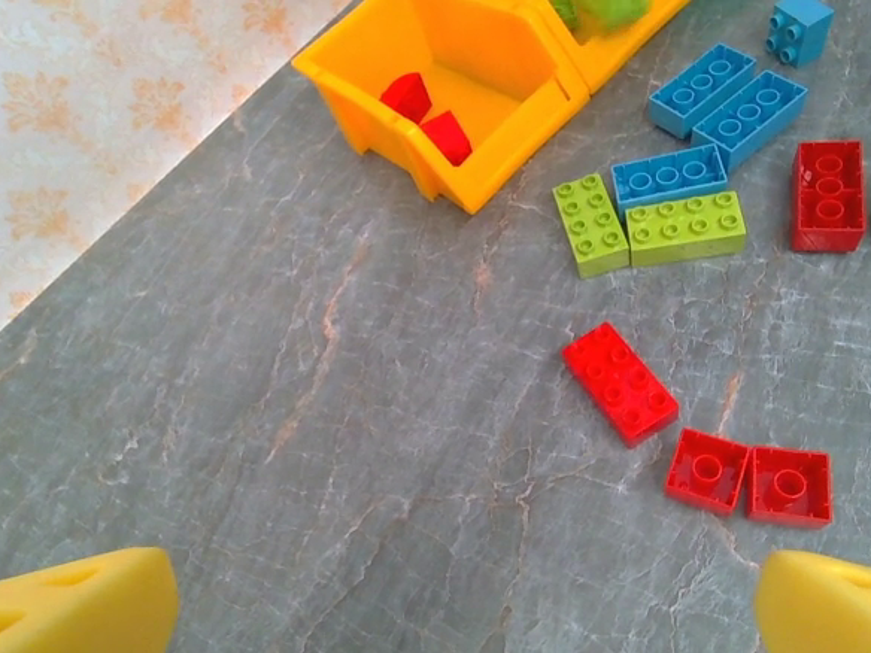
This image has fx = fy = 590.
To center the long red lego at pixel <829, 216> on the tool axis, the gripper moves 205 mm to the right and 2 mm up.
Measured along the approach axis, the fingertips are short of the long red lego at pixel <829, 216> by 263 mm.
To be level with the small red lego at pixel <634, 401>, the gripper must still advance 198 mm.
The lateral shift required before the jaws line up with the green lego at pixel <700, 227> is 137 mm to the right.
The side-to-side move that centers the gripper on the small red lego at pixel <634, 401> is 89 mm to the right.
Measured along the approach axis, the fingertips are short of the green lego at pixel <700, 227> by 273 mm.
